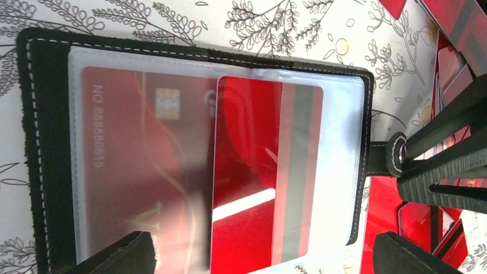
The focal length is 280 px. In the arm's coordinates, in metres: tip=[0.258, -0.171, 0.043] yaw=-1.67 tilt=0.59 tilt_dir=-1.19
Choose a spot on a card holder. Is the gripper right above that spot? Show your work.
Card holder: at (45, 46)
Where the gripper would land: (232, 217)
Gap right in the picture ≈ -0.058 m
Gap up in the picture ≈ 0.068 m
Picture right, in the arm's axes = (cos(yaw), sin(yaw)) = (cos(-1.67), sin(-1.67)) = (-0.099, -0.995)
Picture up, in the arm's axes = (-sin(yaw), cos(yaw)) = (0.995, -0.099)
Move = gap right · picture right + gap up · picture up = -0.058 · (-0.099, -0.995) + 0.068 · (0.995, -0.099) = (0.073, 0.051) m
Target = tip + move = (0.258, -0.171) + (0.073, 0.051) = (0.331, -0.120) m
Distance to move = √(0.073² + 0.051²) = 0.089 m
Lined up (within 0.02 m)? 0.089 ≥ 0.02, so no
